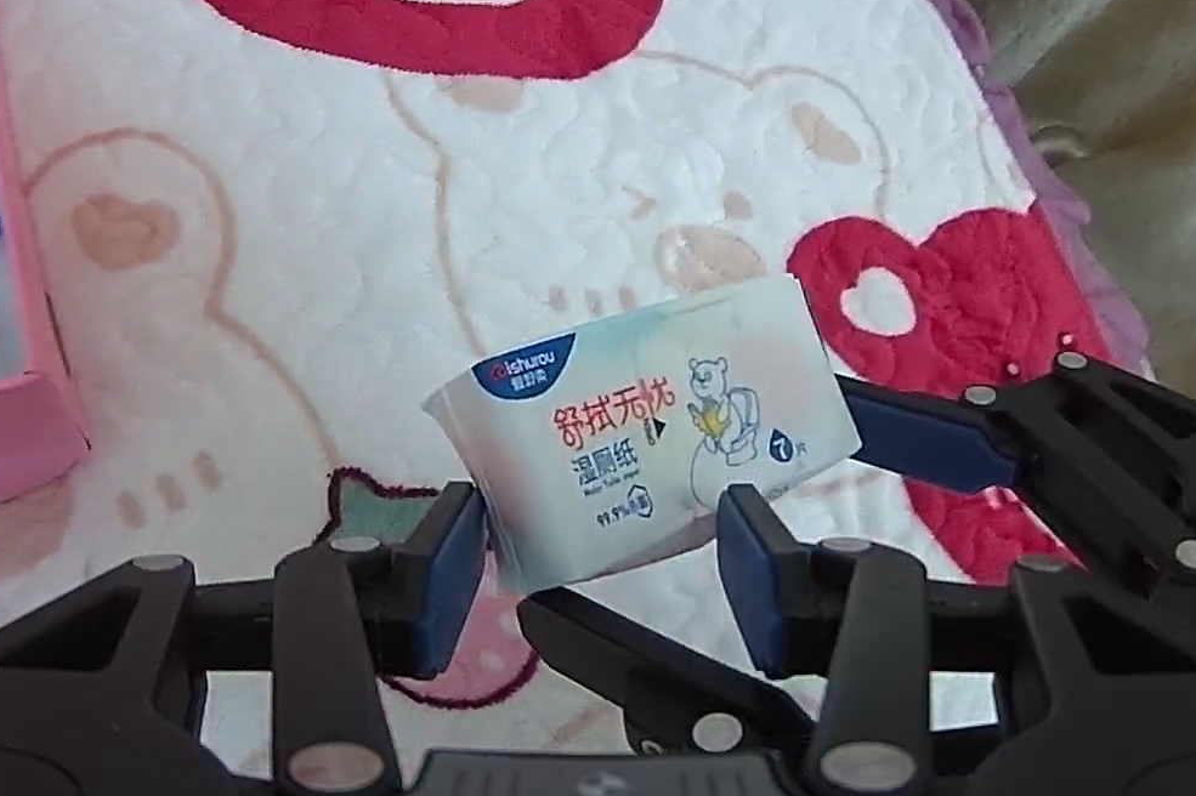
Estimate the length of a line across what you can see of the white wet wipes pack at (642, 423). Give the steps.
Actual span ≈ 4.6 cm
Edges: (604, 316), (687, 548)
Apparent span = sqrt((687 - 604)^2 + (548 - 316)^2) = 246 px
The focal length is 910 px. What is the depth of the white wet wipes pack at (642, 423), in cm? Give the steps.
Depth = focal length * actual span / apparent span = 910 * 4.6 / 246 = 17.0 cm
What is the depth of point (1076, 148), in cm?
74.6
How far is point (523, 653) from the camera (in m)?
0.266
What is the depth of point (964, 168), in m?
0.426
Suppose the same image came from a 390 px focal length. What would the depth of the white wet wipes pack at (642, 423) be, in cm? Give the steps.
Depth = focal length * actual span / apparent span = 390 * 4.6 / 246 = 7.3 cm
